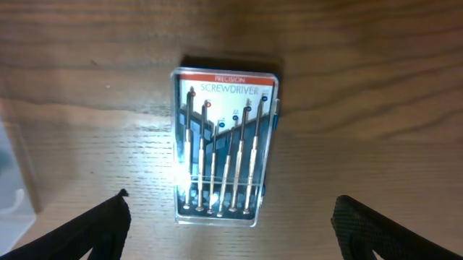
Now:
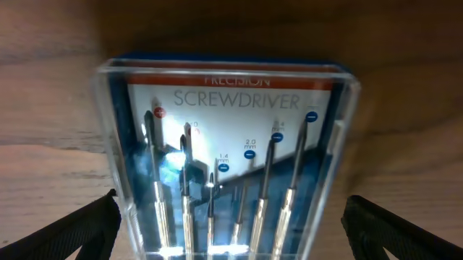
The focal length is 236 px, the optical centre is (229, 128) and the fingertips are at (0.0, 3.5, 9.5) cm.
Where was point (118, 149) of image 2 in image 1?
[173, 113]
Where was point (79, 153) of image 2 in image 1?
[148, 115]
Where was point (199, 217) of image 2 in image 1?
[208, 152]
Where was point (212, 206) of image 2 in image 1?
[215, 146]
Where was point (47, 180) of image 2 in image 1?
[127, 131]
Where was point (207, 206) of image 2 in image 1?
[212, 145]
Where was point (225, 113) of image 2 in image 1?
[224, 95]
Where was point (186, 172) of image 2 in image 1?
[203, 126]
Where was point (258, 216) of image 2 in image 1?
[239, 152]
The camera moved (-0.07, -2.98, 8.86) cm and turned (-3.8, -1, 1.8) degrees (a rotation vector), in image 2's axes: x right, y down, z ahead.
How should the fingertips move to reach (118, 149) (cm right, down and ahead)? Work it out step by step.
Same point in image 1: (173, 113)
Lens distortion: small
Corrected for the turn = (173, 113) rotated by (3.8, 1, -1.8) degrees = (176, 99)
Shift in x = 176 - 118 = 58 px
Pixels from centre = 176 - 229 = -53 px
Depth = (focal length × move right - pixels from centre × move ahead) / shift = (236 × (-0.07) - (-53) × 8.86) / 58 = (-16.52 - (-469.58)) / 58 = 453.06 / 58 = 7.8 cm
Right of the camera = (x - centre x) × depth / focal length = (118 - 229) × 7.8 / 236 = -3.7 cm
Down from the camera = (y - centre y) × depth / focal length = (149 - 128) × 7.8 / 236 = 0.7 cm
From the fingertips = (right, down, depth) - fingertips = (-3.7, 0.7, 7.8) - (0.0, 3.5, 9.5) = (-3.7, -2.8, -1.7) cm
Between the fingers? no
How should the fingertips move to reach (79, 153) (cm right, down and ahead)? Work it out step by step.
Same point in image 1: (148, 115)
Lens distortion: small
Corrected for the turn = (148, 115) rotated by (3.8, 1, -1.8) degrees = (152, 102)
Shift in x = 152 - 79 = 73 px
Pixels from centre = 152 - 229 = -77 px
Depth = (focal length × move right - pixels from centre × move ahead) / shift = (236 × (-0.07) - (-77) × 8.86) / 73 = (-16.52 - (-682.22)) / 73 = 665.7 / 73 = 9.1 cm
Right of the camera = (x - centre x) × depth / focal length = (79 - 229) × 9.1 / 236 = -5.8 cm
Down from the camera = (y - centre y) × depth / focal length = (153 - 128) × 9.1 / 236 = 1.0 cm
From the fingertips = (right, down, depth) - fingertips = (-5.8, 1.0, 9.1) - (0.0, 3.5, 9.5) = (-5.8, -2.5, -0.4) cm
Between the fingers? no
